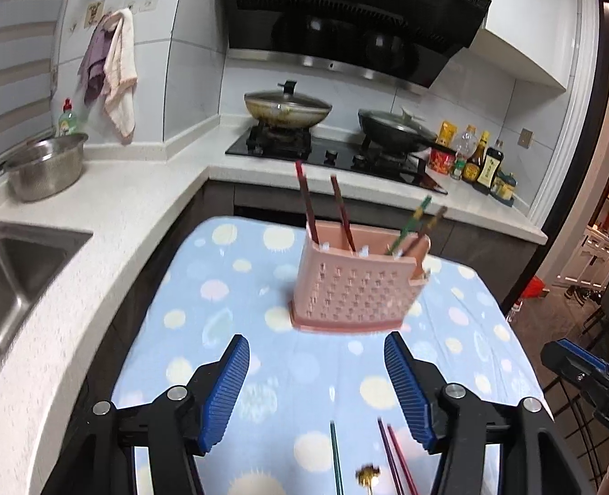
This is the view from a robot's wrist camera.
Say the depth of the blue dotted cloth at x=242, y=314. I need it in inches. 15.3 in
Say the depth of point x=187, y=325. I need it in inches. 13.7 in
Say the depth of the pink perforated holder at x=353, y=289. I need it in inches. 13.7 in
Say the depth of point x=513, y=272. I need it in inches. 37.9 in
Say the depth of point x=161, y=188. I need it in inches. 21.8 in
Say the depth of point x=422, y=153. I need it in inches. 48.2 in
